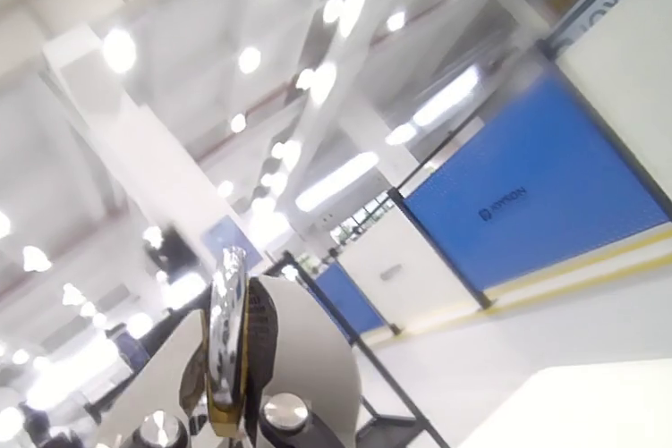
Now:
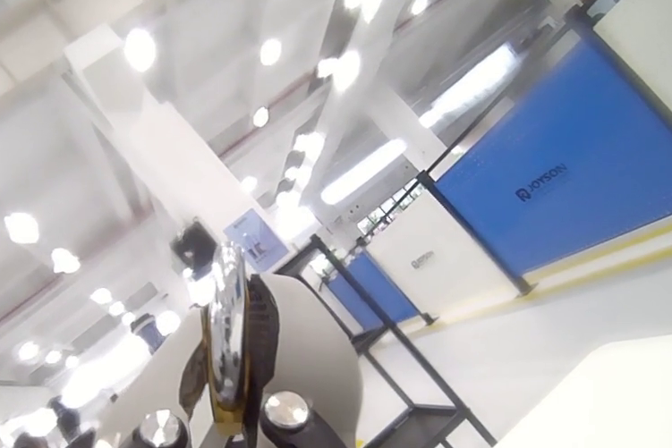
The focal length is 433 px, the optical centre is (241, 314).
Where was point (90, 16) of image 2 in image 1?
[70, 15]
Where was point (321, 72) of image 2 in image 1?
[300, 84]
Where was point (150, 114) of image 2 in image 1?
[128, 116]
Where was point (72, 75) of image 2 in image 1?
[49, 73]
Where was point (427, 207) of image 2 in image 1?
[396, 221]
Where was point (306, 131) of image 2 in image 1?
[282, 140]
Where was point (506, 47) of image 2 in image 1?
[475, 68]
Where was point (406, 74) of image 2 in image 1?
[381, 89]
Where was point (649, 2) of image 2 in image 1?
[608, 38]
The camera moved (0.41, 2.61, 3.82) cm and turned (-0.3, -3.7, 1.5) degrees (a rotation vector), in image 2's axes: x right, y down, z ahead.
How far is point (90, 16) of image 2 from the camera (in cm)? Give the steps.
In image 1: (70, 15)
Lens distortion: too large to triangulate
Depth by eye ≈ 355.4 cm
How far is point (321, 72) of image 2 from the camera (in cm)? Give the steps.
In image 1: (300, 84)
Lens distortion: small
With the camera's turn undone = (300, 84) rotated by (0.3, 3.7, -1.5) degrees = (323, 77)
Shift in y = 77 - 72 = 5 px, too small to triangulate
Depth by eye ≈ 561.1 cm
